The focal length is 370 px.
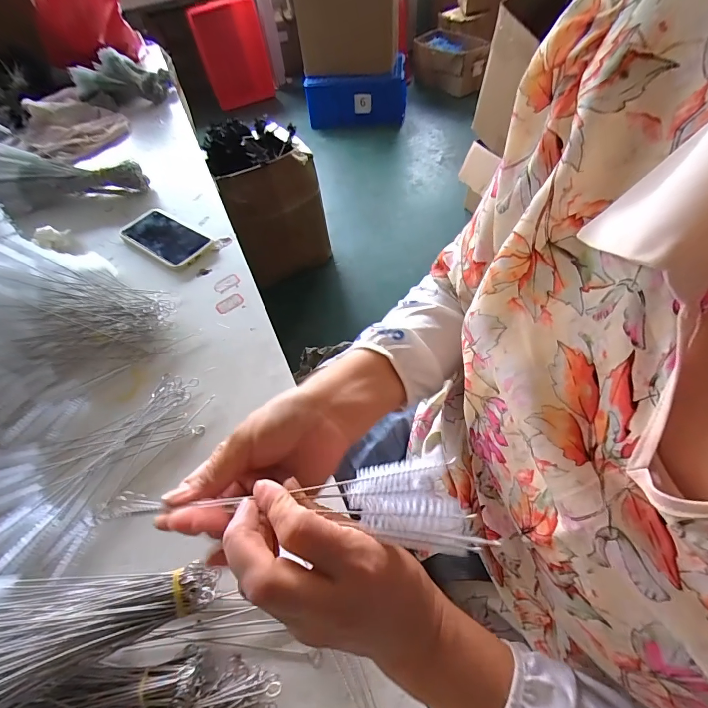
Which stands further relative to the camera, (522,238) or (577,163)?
(522,238)

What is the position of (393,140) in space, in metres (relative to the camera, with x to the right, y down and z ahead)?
(0.240, -1.292, 2.248)

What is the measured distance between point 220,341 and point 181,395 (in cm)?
8.5

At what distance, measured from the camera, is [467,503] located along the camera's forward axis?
29.5cm

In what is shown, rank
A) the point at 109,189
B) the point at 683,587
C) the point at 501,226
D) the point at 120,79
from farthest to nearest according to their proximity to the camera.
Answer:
the point at 120,79, the point at 109,189, the point at 501,226, the point at 683,587

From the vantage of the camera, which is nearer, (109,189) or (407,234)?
(109,189)

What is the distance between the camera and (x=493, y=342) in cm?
21.9

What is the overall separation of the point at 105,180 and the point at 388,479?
2.458 feet

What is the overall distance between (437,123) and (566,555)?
2522 millimetres

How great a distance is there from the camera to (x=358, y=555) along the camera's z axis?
7.08 inches

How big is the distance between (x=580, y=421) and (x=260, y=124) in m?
1.503

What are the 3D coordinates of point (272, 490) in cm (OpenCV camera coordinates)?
(-4.4, 7.5, 20.3)

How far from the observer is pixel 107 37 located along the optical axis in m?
1.096

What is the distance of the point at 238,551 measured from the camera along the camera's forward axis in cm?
17.0

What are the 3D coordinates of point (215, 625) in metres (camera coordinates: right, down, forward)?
(-0.108, 0.212, 0.289)

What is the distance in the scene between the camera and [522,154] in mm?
229

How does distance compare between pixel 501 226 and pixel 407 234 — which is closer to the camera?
pixel 501 226

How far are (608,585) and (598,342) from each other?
4.64 inches

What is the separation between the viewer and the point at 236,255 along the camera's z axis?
57.7 centimetres

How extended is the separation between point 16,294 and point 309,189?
3.414 feet

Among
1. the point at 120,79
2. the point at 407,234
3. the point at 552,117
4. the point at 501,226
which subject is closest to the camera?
the point at 552,117

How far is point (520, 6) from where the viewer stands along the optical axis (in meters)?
1.022

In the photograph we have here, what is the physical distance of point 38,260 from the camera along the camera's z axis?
0.461m
